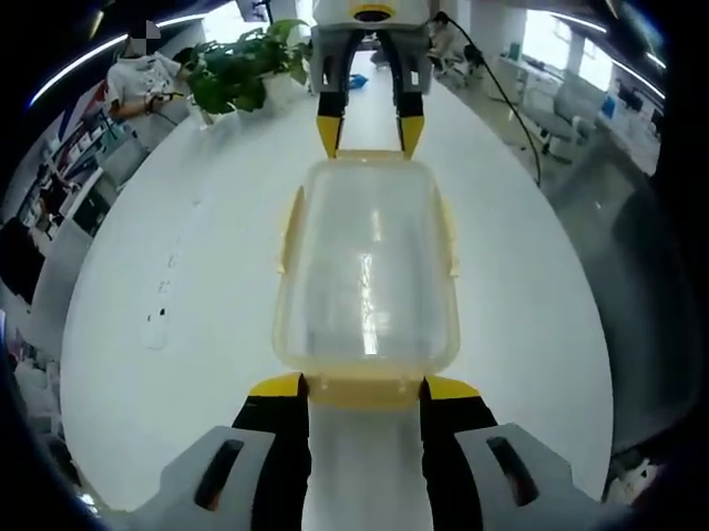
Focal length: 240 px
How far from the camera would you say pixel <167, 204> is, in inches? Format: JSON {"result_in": 14.1}
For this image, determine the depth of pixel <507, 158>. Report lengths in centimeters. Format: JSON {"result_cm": 34.7}
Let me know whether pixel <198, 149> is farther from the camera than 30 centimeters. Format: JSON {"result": true}
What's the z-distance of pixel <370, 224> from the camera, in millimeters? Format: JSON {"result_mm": 235}
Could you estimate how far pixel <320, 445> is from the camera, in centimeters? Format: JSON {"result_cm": 15.7}
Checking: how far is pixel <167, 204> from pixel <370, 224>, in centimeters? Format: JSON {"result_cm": 44.6}
